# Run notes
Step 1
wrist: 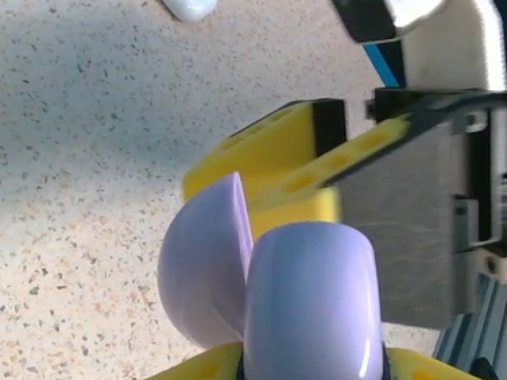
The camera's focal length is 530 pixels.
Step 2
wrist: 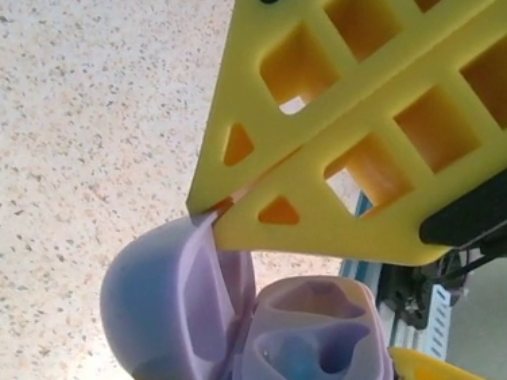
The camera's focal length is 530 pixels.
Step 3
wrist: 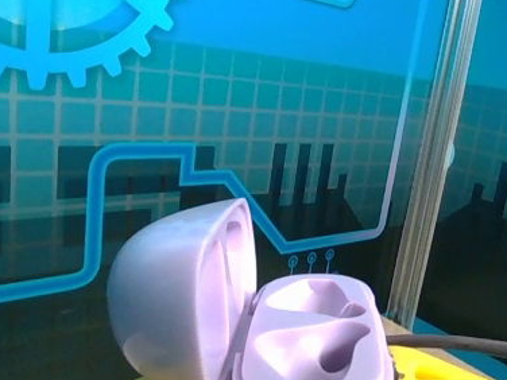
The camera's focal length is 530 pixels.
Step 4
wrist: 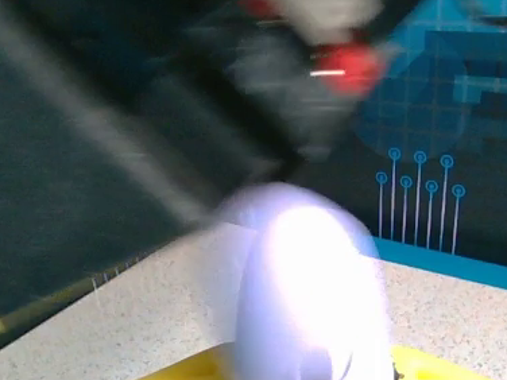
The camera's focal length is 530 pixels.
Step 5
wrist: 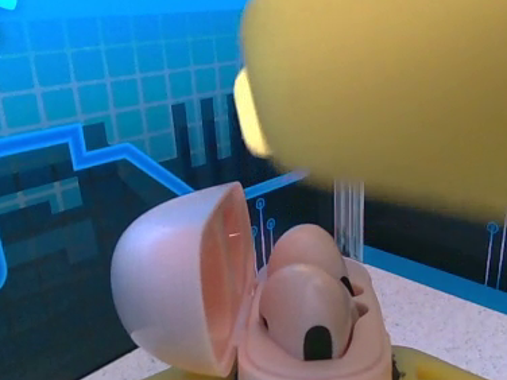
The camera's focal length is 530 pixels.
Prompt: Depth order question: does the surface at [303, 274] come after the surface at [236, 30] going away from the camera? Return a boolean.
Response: false

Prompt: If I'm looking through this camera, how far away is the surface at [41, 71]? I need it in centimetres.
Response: 54.4

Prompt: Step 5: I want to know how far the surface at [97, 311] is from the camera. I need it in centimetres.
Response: 64.2

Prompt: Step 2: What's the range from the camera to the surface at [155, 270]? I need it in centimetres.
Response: 6.6

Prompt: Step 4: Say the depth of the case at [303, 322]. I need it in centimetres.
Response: 6.1

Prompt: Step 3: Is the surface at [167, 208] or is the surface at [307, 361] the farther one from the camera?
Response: surface at [167, 208]

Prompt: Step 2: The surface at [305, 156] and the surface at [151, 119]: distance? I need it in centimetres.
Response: 27.4

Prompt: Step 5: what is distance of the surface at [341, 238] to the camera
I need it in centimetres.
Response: 92.6

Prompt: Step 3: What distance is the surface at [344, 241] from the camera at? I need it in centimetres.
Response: 80.7

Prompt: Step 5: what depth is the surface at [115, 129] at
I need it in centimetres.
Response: 61.0

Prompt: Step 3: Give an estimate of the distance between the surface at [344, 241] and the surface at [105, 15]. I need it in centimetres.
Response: 47.6

